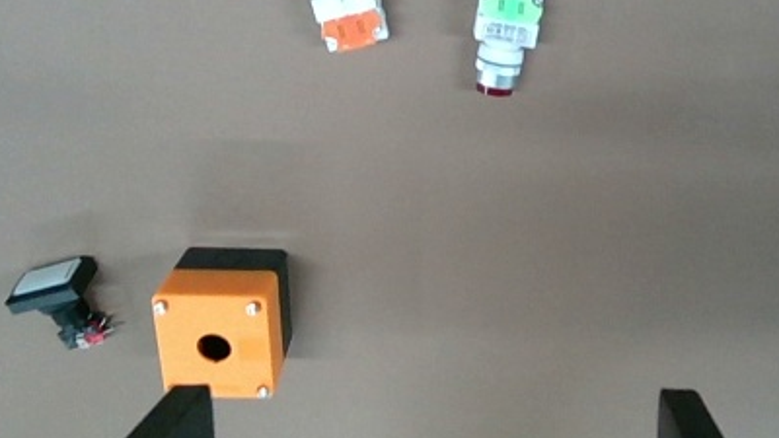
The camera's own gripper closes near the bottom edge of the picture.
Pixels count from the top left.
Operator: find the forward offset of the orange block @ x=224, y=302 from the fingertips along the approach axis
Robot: 29.8 centimetres
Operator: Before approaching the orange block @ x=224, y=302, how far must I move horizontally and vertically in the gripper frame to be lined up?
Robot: left: 15.0 centimetres; down: 6.1 centimetres
